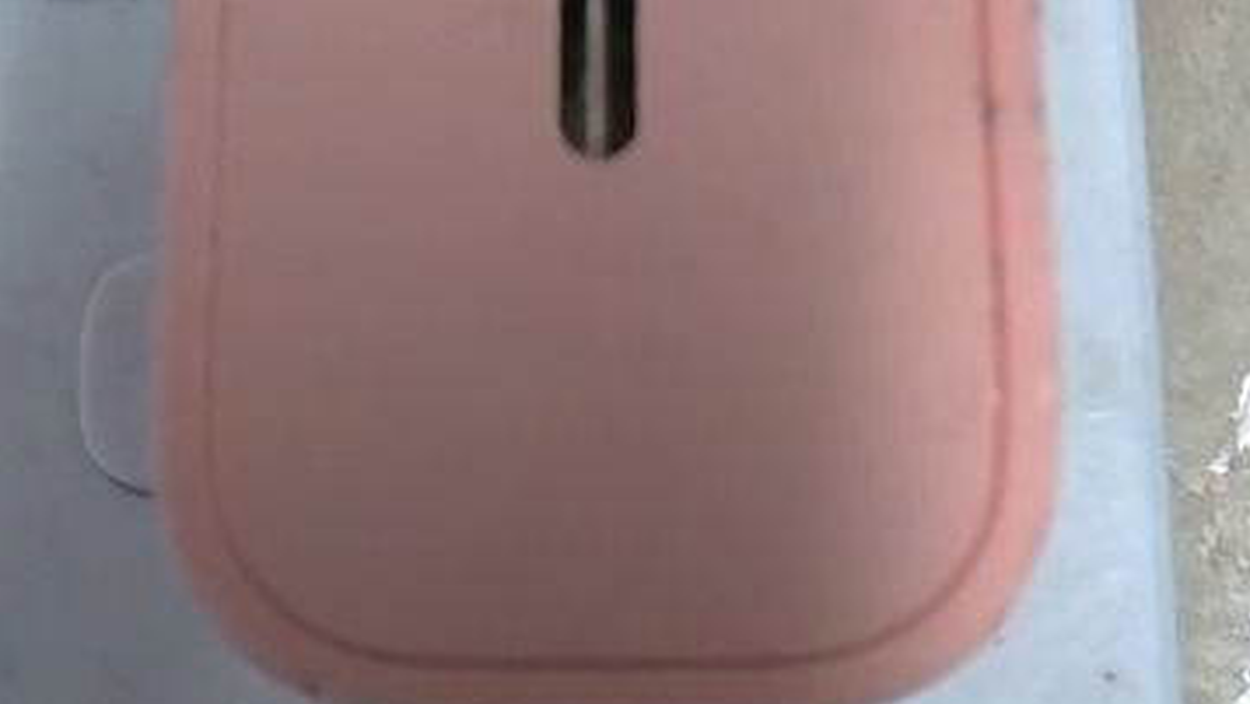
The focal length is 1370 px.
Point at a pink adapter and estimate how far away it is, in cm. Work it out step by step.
Location: (610, 316)
Endpoints: (166, 190), (1045, 190)
Apparent span = 1045 - 166 = 879 px
Real span: about 3.7 cm
Depth = focal length * real span / apparent span = 1370 * 3.7 / 879 = 5.8 cm
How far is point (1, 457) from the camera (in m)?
0.085
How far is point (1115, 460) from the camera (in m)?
0.085
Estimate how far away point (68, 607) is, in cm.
8.4
